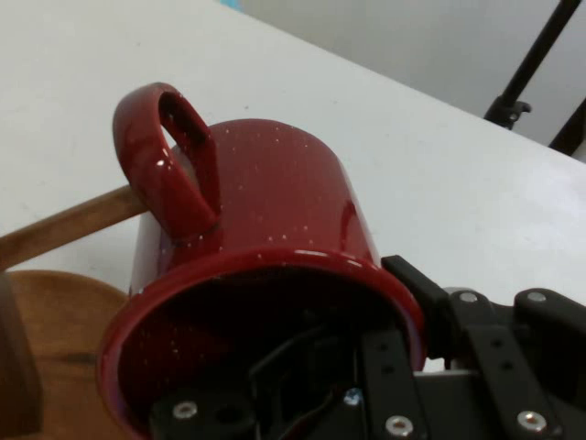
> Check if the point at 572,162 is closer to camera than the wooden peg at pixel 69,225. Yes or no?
no
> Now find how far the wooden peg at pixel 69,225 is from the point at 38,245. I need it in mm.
My estimate is 9 mm.
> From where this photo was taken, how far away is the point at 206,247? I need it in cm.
Looks like 13.0 cm.
